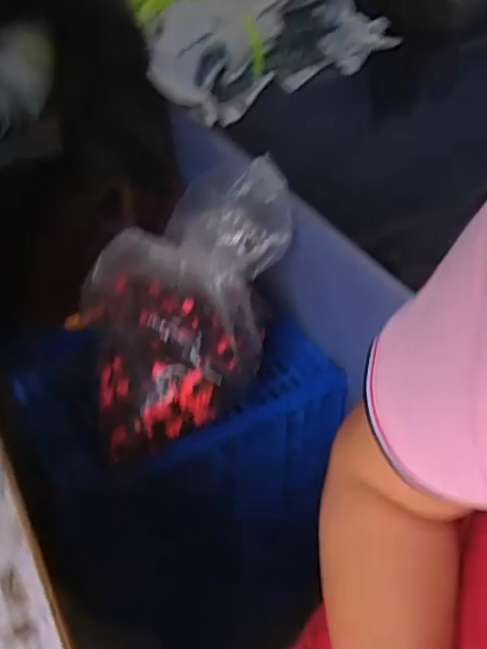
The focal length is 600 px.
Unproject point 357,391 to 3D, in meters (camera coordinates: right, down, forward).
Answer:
(0.157, 0.092, 0.809)

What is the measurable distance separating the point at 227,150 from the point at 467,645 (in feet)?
2.593

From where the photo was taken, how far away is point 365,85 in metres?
1.231

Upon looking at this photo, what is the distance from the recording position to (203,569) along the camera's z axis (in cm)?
75.8

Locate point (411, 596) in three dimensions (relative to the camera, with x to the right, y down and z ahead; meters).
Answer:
(0.088, 0.143, 0.302)

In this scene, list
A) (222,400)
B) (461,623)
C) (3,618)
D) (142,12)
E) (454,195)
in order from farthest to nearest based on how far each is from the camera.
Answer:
(454,195) → (142,12) → (222,400) → (3,618) → (461,623)

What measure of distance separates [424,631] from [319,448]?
540 millimetres

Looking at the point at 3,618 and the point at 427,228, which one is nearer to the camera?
the point at 3,618

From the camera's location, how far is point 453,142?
1458 mm

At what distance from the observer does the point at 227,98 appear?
1.072 metres

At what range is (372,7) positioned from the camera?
45.44 inches

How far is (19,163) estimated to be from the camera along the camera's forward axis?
1074 mm

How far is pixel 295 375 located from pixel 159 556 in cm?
29.3

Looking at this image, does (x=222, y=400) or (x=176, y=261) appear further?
(x=176, y=261)

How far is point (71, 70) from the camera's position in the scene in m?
1.028

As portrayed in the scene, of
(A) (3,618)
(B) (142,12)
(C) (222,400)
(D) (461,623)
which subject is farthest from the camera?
(B) (142,12)

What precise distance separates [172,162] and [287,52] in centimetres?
30.4

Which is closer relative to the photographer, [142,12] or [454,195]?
[142,12]

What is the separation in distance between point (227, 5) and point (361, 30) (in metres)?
0.274

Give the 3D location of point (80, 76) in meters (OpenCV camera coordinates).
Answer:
(-0.257, -0.394, 1.025)

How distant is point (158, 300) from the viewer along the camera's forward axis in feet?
2.766

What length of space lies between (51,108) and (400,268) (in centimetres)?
95.2

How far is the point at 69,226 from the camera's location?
3.829ft
